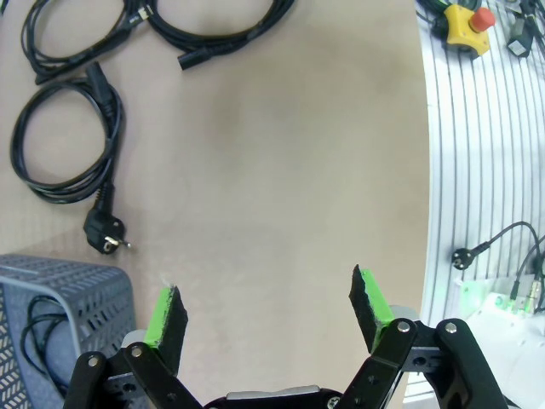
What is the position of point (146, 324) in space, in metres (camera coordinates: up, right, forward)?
(-0.120, -0.133, 0.290)

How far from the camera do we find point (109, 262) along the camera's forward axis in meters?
0.288

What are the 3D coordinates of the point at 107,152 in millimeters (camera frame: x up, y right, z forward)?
(54, -161, 268)

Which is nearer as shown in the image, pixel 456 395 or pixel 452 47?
pixel 456 395

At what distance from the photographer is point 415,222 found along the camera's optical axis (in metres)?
0.300

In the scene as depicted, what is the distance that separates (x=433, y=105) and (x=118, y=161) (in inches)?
18.34

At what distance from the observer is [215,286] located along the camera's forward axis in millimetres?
293

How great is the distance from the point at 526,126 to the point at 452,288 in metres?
0.363

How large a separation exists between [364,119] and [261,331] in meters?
0.238

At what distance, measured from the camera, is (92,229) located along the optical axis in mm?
257

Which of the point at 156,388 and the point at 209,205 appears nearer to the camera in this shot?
the point at 156,388

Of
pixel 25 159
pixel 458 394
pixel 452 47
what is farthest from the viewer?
pixel 452 47

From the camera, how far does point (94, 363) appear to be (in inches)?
3.17

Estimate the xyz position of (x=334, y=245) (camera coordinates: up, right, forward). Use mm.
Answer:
(-36, 59, 297)

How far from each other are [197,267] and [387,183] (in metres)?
0.206

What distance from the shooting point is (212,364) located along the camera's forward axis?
294 millimetres

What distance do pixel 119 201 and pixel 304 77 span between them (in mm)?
225

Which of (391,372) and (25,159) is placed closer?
(391,372)

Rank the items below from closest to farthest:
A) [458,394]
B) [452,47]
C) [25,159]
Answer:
[458,394], [25,159], [452,47]

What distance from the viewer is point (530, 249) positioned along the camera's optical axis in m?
0.459

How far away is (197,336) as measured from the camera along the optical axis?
29.3 cm

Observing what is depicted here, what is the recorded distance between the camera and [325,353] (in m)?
0.299

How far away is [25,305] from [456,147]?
2.201ft
